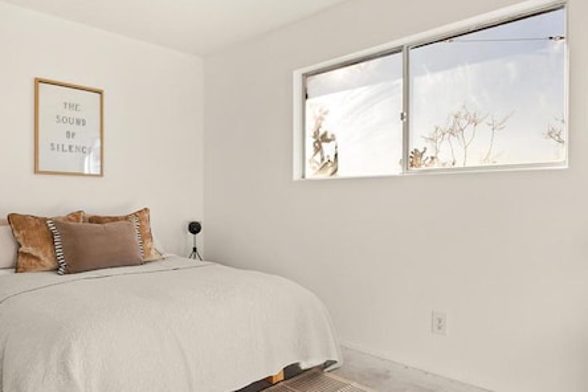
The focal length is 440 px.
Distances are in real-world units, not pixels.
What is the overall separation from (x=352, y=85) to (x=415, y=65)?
0.52 m

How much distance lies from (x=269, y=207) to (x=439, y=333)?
167cm

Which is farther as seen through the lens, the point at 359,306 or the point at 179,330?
the point at 359,306

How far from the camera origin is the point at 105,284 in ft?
7.35

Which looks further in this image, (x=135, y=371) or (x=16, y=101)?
(x=16, y=101)

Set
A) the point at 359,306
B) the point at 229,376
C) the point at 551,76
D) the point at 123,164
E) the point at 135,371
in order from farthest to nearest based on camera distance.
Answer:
the point at 123,164 > the point at 359,306 > the point at 551,76 > the point at 229,376 > the point at 135,371

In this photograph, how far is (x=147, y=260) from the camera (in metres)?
3.04

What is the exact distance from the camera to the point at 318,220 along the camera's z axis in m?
3.37

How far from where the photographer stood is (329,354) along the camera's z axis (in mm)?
2559

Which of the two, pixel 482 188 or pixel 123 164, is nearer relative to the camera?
pixel 482 188

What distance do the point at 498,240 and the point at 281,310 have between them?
124 centimetres

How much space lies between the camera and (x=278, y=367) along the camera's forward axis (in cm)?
228

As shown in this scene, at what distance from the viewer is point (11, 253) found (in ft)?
8.96

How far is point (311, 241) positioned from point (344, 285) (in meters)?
0.43

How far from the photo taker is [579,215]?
7.27 ft

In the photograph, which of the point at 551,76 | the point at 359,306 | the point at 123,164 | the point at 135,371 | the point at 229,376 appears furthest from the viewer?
the point at 123,164

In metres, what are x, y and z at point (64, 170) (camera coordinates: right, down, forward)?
(-1.82, -0.20, 3.41)

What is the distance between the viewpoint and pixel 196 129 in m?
4.36

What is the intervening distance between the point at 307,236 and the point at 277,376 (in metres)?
1.25

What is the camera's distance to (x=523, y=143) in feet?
8.26

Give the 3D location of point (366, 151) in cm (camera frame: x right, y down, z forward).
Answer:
(51, -32, 325)

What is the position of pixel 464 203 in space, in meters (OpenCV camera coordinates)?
(0.97, 0.05, 2.62)

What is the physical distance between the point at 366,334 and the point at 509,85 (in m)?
1.79
